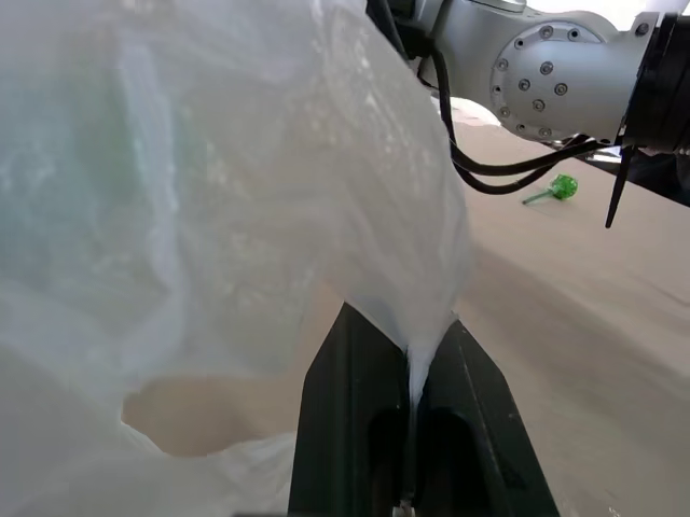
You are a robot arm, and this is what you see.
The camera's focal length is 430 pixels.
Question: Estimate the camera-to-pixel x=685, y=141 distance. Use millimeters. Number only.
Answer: 205

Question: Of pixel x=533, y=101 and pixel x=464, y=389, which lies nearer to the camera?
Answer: pixel x=464, y=389

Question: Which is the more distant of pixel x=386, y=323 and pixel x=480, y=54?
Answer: pixel x=480, y=54

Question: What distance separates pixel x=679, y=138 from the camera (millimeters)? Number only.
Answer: 204

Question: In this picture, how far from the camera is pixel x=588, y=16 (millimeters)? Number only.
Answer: 208

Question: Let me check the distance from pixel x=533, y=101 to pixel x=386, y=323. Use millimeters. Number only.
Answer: 202

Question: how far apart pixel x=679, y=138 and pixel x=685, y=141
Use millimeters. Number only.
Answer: 4

